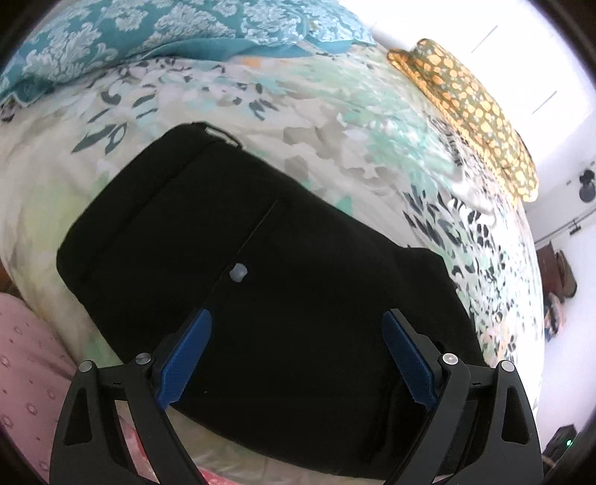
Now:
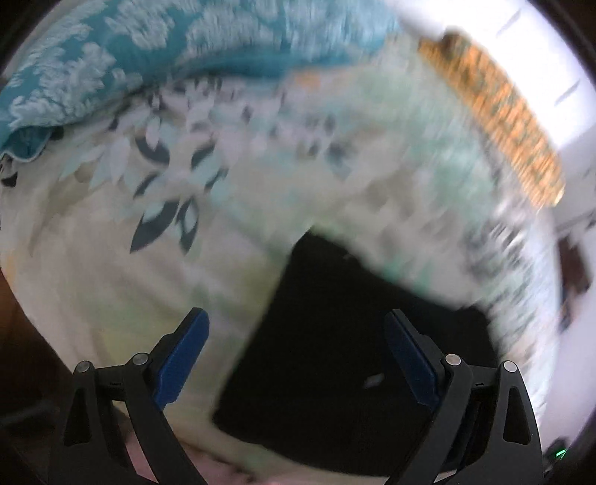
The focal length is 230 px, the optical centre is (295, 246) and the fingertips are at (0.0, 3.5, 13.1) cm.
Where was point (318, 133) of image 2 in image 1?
[245, 92]
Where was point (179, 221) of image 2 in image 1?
[111, 136]
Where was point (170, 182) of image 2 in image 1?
[114, 114]
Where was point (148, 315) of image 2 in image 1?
[62, 192]
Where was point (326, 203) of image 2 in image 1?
[235, 131]
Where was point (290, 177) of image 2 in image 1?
[208, 114]
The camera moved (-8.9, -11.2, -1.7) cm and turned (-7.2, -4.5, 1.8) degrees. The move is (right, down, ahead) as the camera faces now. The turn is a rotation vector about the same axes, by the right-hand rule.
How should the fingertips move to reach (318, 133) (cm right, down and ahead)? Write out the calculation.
Match in image 1: (245, 92)
Lens distortion: too large to triangulate
Depth by eye ≈ 26.9 cm
Right of the camera ≈ 3.0 cm
Down from the camera ≈ -14.6 cm
From the fingertips = (right, down, depth) − fingertips = (3.0, -14.6, 26.9) − (0.0, 3.5, 13.1) = (3.0, -18.1, 13.8) cm
Would closing now pinch that exact spot? no
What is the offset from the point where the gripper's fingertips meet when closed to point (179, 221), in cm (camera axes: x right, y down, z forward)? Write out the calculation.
Match in image 1: (111, 136)
Lens distortion: too large to triangulate
Depth by eye ≈ 18.2 cm
Right of the camera ≈ -10.1 cm
Down from the camera ≈ -2.3 cm
From the fingertips = (right, down, depth) − fingertips = (-10.1, -2.3, 18.2) − (0.0, 3.5, 13.1) = (-10.1, -5.8, 5.1) cm
Would closing now pinch that exact spot? no
